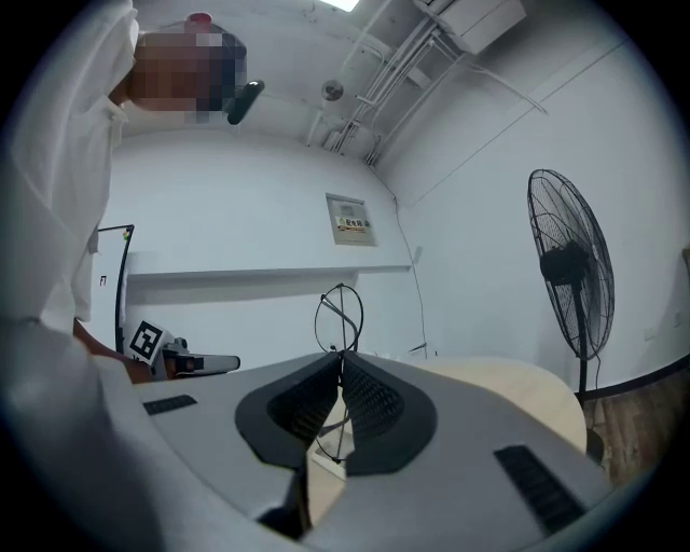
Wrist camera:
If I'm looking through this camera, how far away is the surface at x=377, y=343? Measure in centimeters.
Depth: 126.7 centimeters.
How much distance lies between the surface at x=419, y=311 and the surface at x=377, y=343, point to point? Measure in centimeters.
About 64.9 centimeters apart.
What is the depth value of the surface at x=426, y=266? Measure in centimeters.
Depth: 167.2 centimeters.
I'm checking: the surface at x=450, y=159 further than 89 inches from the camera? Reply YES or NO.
NO
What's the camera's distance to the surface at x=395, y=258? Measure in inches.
About 63.1 inches from the camera.
